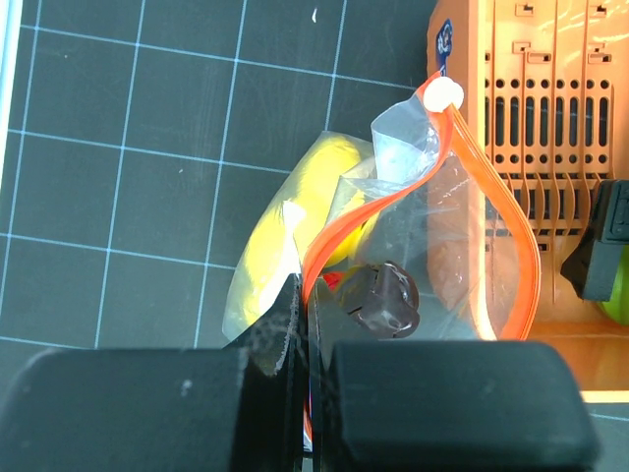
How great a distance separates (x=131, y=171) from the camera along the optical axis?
15.75 inches

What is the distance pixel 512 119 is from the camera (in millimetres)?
392

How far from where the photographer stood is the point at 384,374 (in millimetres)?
33

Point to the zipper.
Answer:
(339, 231)

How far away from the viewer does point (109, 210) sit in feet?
1.314

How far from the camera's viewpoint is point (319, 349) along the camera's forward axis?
7.9 centimetres

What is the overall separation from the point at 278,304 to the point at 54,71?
1.411ft

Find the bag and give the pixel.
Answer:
(457,231)

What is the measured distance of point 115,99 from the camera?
1.304 feet

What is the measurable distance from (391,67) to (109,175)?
1.039 feet

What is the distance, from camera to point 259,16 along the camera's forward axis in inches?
15.72

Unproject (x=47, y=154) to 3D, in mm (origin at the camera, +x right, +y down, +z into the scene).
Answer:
(-279, -87, 397)

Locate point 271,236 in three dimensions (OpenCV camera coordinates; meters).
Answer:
(-0.033, -0.001, 0.295)

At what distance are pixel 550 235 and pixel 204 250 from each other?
359 millimetres

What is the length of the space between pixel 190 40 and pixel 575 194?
16.93 inches

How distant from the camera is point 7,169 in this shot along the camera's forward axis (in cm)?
39.6
